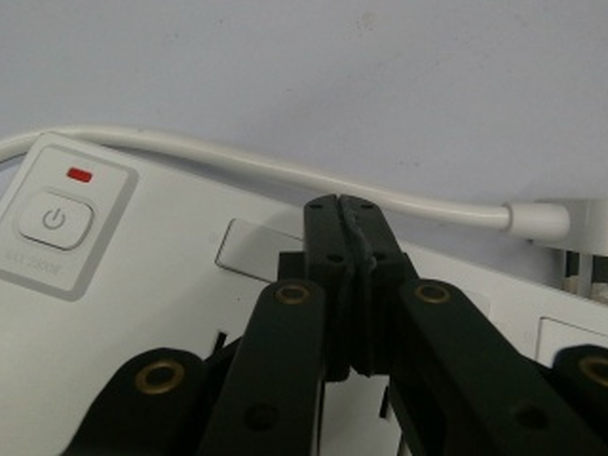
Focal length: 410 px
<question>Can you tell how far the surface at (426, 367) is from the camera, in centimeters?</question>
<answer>6 cm</answer>
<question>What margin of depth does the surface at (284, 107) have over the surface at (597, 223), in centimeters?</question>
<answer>4 cm</answer>
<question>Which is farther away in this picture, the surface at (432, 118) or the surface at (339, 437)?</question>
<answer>the surface at (432, 118)</answer>
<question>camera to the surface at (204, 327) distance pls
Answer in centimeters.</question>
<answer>11 cm</answer>
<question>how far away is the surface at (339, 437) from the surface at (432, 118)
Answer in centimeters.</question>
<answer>12 cm</answer>
